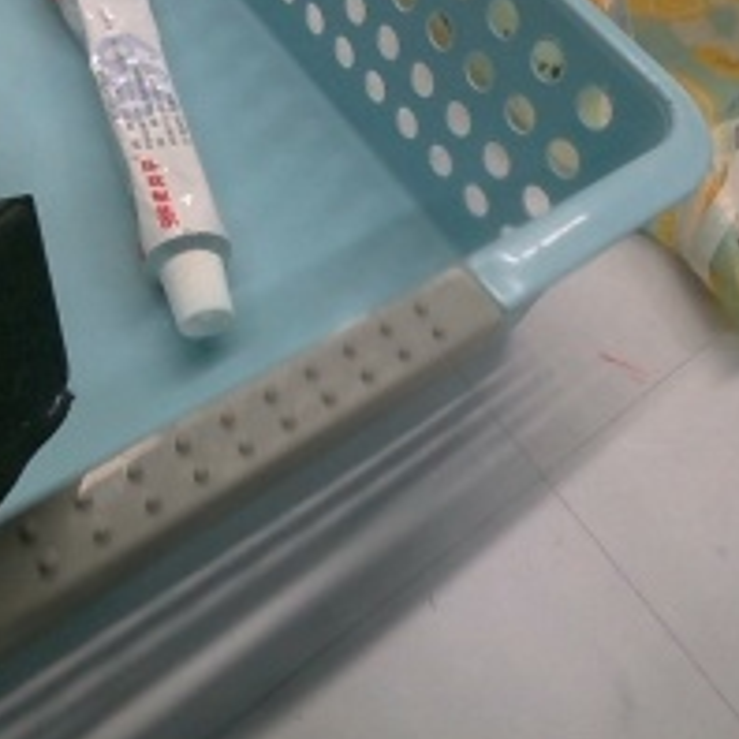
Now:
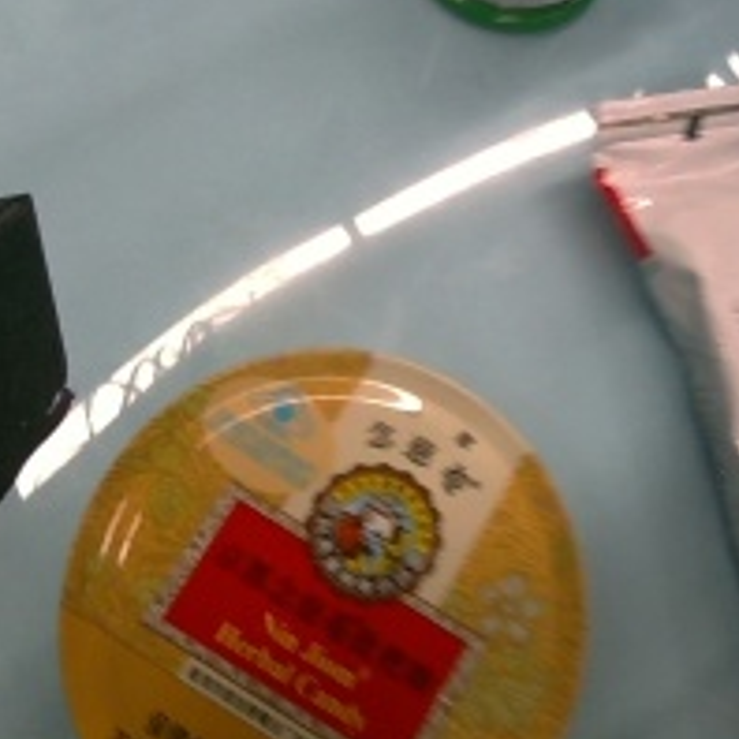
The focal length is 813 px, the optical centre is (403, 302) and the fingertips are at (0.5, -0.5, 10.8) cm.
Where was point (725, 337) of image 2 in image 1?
[89, 20]
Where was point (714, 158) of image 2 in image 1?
out of view
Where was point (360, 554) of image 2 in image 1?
out of view
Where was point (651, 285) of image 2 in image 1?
[63, 14]
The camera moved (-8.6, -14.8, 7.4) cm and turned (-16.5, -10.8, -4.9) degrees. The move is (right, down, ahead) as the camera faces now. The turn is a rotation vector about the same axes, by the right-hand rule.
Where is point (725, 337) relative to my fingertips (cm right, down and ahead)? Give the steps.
Same point in image 1: (89, 20)
Lens distortion: small
With the camera's turn undone = (89, 20) rotated by (16.5, 10.8, 4.9) degrees = (258, -279)
Disparity in y = -279 - 337 = -616 px
Pixels from centre = -279 - 302 = -581 px
Depth = (focal length × move down - pixels from centre × move ahead) / disparity = (813 × (-14.8) - (-581) × 7.4) / (-616) = (-12032.4 - (-4299.4)) / (-616) = -7733 / (-616) = 12.6 cm
Right of the camera = (x - centre x) × depth / focal length = (725 - 403) × 12.6 / 813 = 5.0 cm
Down from the camera = (y - centre y) × depth / focal length = (337 - 302) × 12.6 / 813 = 0.5 cm
Offset = (right, down, depth) - fingertips = (5.0, 0.5, 12.6) - (0.5, -0.5, 10.8) = (4.5, 1.0, 1.8) cm
Would the fingertips close on that exact spot? maybe
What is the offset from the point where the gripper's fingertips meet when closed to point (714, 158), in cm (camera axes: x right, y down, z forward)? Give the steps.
Same point in image 1: out of view, so can't triangulate
Depth ≈ 13.9 cm
Right of the camera = (x - centre x) × depth / focal length = (714 - 403) × 13.9 / 813 = 5.3 cm
Down from the camera = (y - centre y) × depth / focal length = (158 - 302) × 13.9 / 813 = -2.5 cm
Offset = (right, down, depth) - fingertips = (5.3, -2.5, 13.9) - (0.5, -0.5, 10.8) = (4.8, -2.0, 3.1) cm
Would the fingertips close on that exact spot? no
